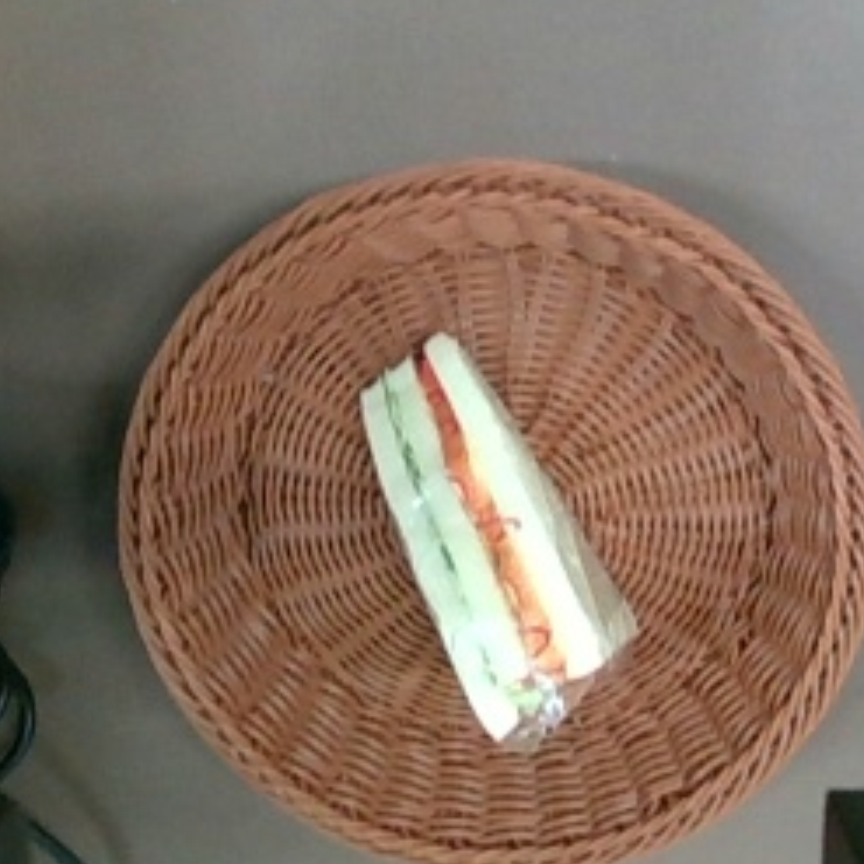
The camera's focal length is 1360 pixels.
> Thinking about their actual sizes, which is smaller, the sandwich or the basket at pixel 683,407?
the sandwich
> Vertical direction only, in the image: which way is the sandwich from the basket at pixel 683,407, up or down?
down
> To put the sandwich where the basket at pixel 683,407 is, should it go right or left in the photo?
right
